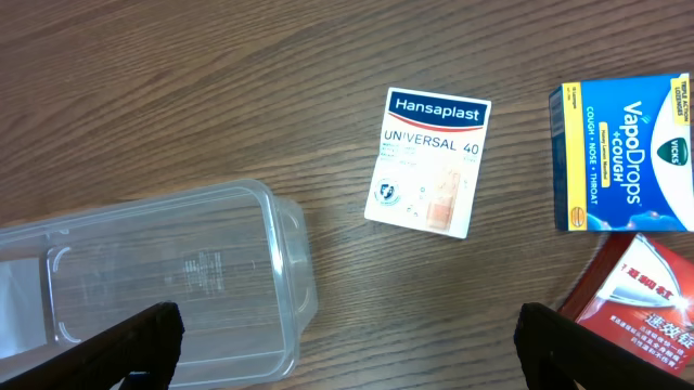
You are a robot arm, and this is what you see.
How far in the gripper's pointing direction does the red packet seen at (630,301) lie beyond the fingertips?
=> 12.1 centimeters
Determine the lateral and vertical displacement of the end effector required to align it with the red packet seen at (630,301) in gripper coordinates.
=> right: 20.1 centimeters, down: 10.0 centimeters
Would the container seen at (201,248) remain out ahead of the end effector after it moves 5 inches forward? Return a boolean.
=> true
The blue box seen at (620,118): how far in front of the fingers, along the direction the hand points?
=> 18.1 centimeters
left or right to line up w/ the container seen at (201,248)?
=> left
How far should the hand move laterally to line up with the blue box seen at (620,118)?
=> right: 19.9 centimeters
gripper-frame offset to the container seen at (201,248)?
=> left: 14.0 centimeters, down: 12.0 centimeters, forward: 21.6 centimeters
